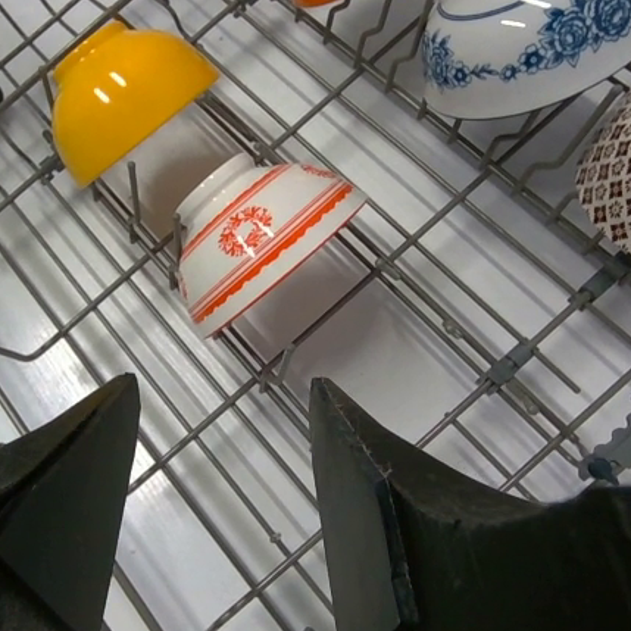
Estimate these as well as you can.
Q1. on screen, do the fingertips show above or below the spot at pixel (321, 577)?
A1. In the camera image, the fingertips are above the spot at pixel (321, 577).

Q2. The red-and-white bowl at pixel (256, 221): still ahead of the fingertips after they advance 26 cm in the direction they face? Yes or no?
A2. no

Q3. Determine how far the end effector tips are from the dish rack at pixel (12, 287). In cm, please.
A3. Measured at the fingertips, my distance to the dish rack at pixel (12, 287) is 32.5 cm.

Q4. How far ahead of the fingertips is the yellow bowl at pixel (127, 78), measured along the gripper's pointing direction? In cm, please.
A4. Along the tool axis, the yellow bowl at pixel (127, 78) sits beyond the tool tip by 20.9 cm.

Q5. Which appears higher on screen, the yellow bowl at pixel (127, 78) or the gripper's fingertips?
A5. In the photo, the yellow bowl at pixel (127, 78) appears higher than the gripper's fingertips.

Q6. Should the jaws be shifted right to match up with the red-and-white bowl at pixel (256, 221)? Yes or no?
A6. yes

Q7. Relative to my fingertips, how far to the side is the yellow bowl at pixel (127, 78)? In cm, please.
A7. The lateral offset of the yellow bowl at pixel (127, 78) from the gripper fingertips is 5.6 cm left.

